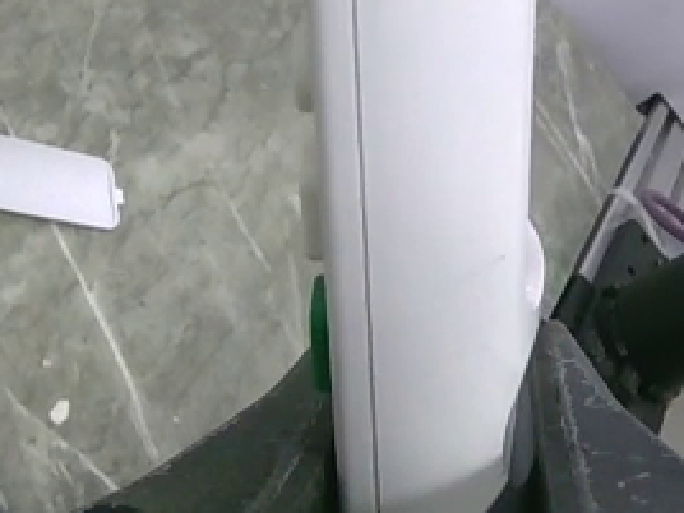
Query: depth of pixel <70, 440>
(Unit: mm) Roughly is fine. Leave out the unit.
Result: 306
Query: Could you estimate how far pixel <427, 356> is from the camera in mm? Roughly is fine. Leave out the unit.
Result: 86
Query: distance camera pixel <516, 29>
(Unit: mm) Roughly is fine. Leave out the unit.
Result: 75
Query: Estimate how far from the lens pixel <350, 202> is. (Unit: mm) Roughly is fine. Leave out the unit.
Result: 80
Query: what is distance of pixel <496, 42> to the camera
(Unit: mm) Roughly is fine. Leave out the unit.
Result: 75
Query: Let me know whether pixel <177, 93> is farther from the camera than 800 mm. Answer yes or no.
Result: No.
